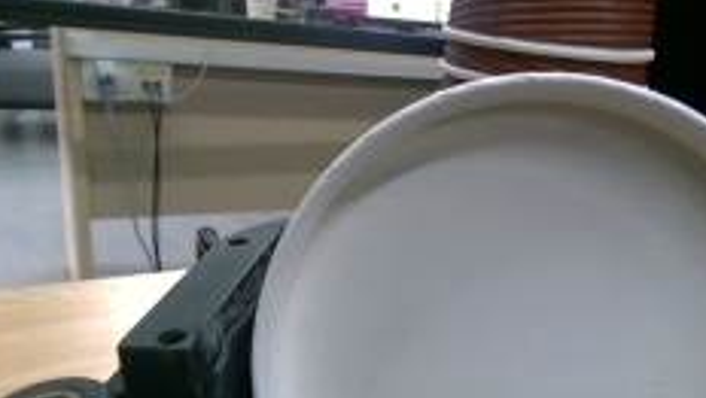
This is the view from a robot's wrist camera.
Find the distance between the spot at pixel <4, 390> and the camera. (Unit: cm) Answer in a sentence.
Relative to the camera, the spot at pixel <4, 390> sits at a depth of 36.5 centimetres.
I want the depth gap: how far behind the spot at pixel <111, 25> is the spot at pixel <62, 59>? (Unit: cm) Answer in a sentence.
Subtracting the depth of the spot at pixel <111, 25> from that of the spot at pixel <62, 59> gives 40.2 centimetres.
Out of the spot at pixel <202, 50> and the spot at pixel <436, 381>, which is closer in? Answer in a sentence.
Of the spot at pixel <202, 50> and the spot at pixel <436, 381>, the shallower in depth is the spot at pixel <436, 381>.
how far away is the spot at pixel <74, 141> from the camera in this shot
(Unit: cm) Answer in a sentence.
From the lens, the spot at pixel <74, 141> is about 151.1 centimetres away.
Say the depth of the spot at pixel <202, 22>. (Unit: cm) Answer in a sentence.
The camera is separated from the spot at pixel <202, 22> by 114.3 centimetres.
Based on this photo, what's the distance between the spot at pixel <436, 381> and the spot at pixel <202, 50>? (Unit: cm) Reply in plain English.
Straight-line distance, the spot at pixel <436, 381> to the spot at pixel <202, 50>: 152.7 centimetres.
